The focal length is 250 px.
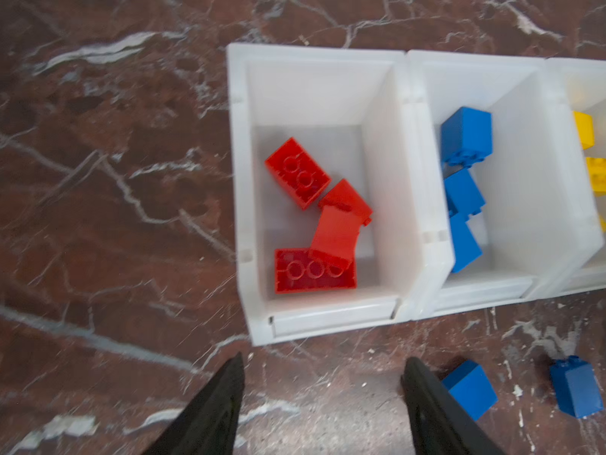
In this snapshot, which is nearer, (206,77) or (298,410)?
(298,410)

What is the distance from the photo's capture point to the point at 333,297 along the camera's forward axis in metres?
0.19

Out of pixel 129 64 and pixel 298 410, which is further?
pixel 129 64

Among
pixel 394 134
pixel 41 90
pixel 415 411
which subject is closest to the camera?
pixel 415 411

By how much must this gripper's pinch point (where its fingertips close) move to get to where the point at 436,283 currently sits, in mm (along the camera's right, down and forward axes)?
(82, -15, 69)

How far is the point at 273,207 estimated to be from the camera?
22.6cm

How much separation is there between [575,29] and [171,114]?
0.49 m

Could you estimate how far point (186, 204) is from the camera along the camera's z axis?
8.75 inches

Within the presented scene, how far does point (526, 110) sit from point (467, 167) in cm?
6.2

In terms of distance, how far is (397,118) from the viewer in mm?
171

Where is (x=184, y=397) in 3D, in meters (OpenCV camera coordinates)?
(-0.088, 0.120, 0.201)

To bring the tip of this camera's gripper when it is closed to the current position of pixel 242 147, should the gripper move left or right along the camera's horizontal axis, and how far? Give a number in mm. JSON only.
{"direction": "left", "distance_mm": 43}

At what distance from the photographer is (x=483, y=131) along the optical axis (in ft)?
0.73

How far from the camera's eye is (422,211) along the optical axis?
157 millimetres

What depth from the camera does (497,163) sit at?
0.739 feet

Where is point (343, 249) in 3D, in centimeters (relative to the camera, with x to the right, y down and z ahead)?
(3.0, 1.5, 18.3)

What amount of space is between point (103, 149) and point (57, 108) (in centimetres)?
4.8

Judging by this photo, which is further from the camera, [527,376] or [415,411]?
[527,376]

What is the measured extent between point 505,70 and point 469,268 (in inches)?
6.25

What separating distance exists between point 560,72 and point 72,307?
0.41 m

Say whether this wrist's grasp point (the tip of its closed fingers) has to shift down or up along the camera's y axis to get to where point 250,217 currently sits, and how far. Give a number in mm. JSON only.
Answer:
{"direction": "up", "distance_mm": 56}

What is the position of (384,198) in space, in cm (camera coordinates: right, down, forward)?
(6.7, -2.2, 20.3)

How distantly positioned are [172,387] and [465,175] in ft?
0.99

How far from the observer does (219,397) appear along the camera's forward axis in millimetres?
77

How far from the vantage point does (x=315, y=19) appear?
0.855 feet

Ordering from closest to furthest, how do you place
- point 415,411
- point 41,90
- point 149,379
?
point 415,411 < point 149,379 < point 41,90

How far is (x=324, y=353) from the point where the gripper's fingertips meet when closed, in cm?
12.9
